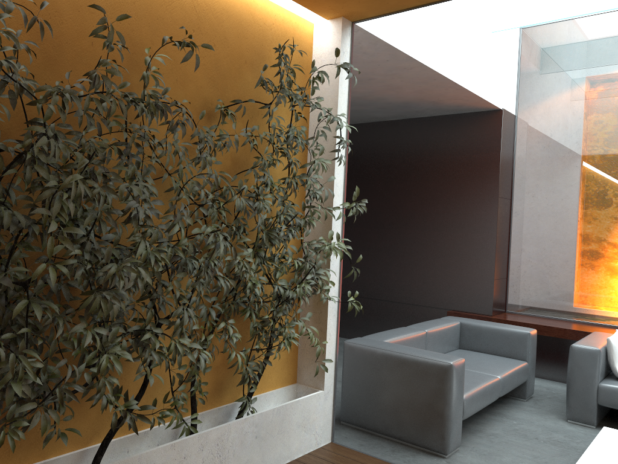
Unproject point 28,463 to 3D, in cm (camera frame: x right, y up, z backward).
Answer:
(-127, -104, -242)

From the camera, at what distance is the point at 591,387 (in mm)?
4379

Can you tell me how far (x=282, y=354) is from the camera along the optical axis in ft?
12.3

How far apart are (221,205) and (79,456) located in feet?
4.57

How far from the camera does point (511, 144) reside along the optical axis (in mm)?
6468

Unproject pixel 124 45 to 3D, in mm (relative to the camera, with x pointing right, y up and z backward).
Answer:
(-815, 821, -2359)

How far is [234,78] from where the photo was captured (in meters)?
3.29

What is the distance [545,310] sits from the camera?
248 inches

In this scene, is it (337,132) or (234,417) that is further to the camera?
(337,132)

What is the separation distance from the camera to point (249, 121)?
134 inches

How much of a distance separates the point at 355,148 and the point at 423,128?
1.04m

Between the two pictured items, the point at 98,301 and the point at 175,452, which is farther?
the point at 175,452

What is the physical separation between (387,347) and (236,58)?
7.53ft

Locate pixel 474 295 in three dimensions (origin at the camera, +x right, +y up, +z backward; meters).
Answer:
(1.96, -0.75, -6.35)

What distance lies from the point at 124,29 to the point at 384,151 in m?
4.87

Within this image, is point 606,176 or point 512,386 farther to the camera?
point 606,176

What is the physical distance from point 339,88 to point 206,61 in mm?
1007

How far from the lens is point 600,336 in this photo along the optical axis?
4.86 meters

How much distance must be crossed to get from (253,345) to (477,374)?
83.1 inches

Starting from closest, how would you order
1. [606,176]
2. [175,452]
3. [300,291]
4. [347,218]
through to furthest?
[175,452]
[300,291]
[606,176]
[347,218]

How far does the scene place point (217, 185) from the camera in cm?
251

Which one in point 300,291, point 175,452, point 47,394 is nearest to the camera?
point 47,394

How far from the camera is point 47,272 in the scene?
2.45 m
